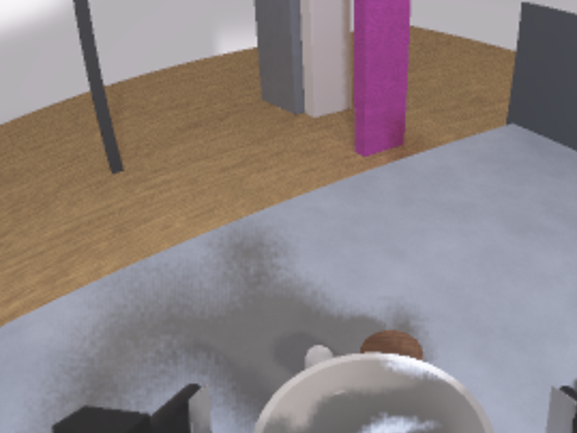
The range from the camera to the surface at (520, 140) is 1.9 ft.
The direct distance between the mug located at (370, 427) and the surface at (520, 140) works out to 1.8 ft.
The depth at the mug located at (370, 427) is 0.6 ft.
The estimated depth of the surface at (363, 168) from the camera is 7.0 ft.
The surface at (438, 354) appears at a camera distance of 1.0 ft.
A string stretched from the surface at (438, 354) to the surface at (363, 168) would measure 6.2 ft.
The estimated depth of the surface at (202, 228) from the camera is 6.0 ft.
